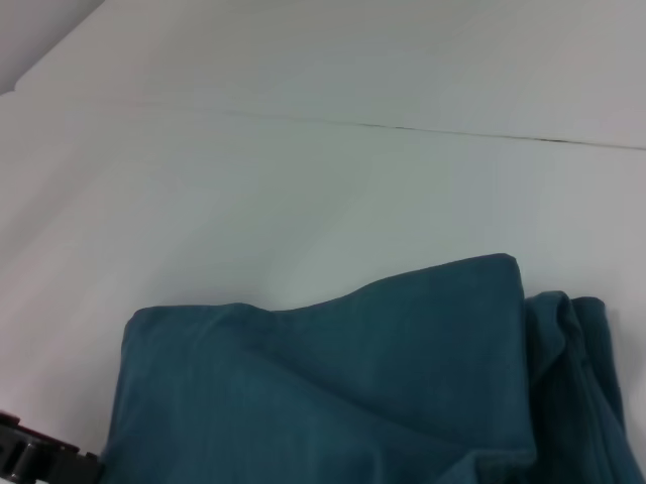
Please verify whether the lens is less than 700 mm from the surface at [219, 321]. yes
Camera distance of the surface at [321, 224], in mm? 420
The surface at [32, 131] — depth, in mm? 691
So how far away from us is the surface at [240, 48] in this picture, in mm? 640
